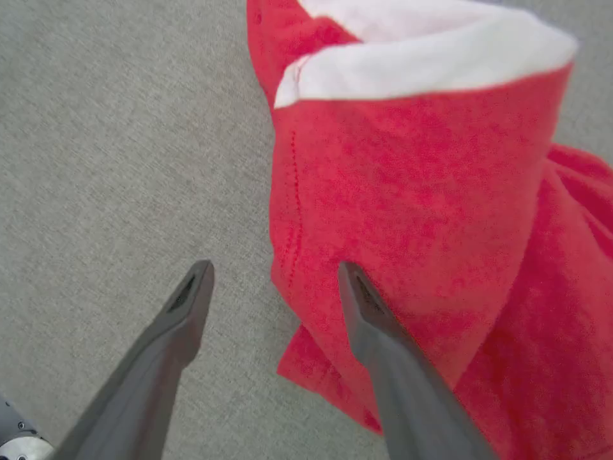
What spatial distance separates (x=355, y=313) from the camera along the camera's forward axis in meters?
0.087

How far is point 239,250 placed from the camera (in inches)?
5.41

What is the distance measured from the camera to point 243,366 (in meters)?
0.132

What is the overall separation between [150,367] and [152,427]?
0.012m

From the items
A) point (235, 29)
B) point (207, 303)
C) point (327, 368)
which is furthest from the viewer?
point (235, 29)

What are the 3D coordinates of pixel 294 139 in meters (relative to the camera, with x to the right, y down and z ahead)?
(-0.004, -0.030, 0.104)

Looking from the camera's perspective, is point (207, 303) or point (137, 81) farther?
point (137, 81)

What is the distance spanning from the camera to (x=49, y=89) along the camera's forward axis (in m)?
0.145

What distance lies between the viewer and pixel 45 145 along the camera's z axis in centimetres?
14.1

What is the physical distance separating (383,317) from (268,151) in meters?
0.092

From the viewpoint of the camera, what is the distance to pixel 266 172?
5.61 inches

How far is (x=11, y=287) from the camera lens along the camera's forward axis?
133mm

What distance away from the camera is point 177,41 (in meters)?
0.151

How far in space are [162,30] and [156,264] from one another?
0.390 feet

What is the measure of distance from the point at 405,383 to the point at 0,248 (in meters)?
0.182

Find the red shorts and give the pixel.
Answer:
(412,191)

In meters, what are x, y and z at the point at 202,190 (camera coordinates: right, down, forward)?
(-0.048, -0.018, 0.140)
